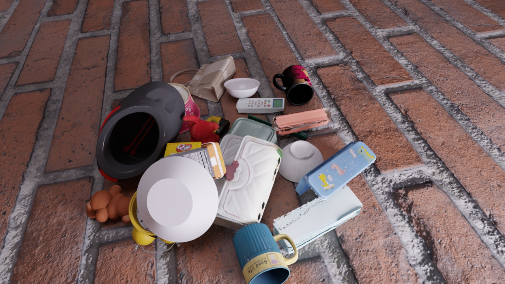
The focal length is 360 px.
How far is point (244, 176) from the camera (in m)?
0.751
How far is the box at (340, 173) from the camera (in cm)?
84.7
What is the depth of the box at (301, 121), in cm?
99.4
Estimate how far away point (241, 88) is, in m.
1.103
